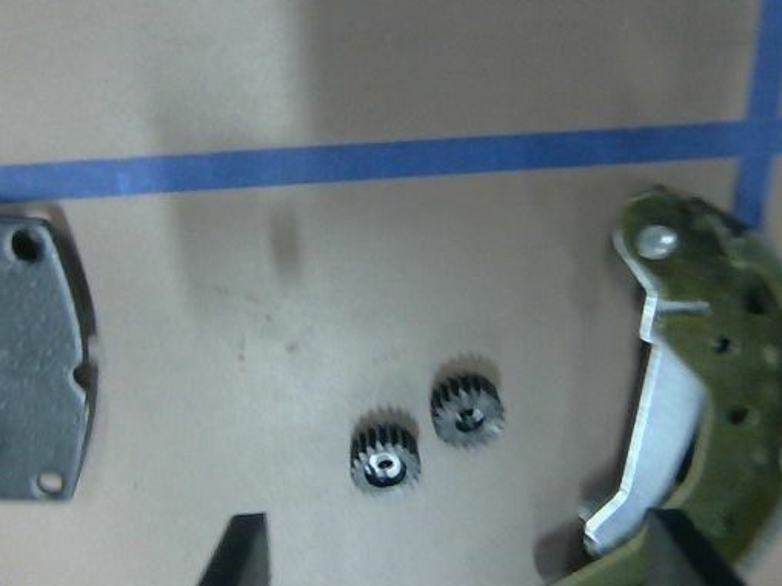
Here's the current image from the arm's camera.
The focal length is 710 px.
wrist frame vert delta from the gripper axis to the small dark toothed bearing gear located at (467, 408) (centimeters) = up: 1
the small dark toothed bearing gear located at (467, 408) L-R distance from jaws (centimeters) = right: 1
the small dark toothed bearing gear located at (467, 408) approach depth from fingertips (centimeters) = 6
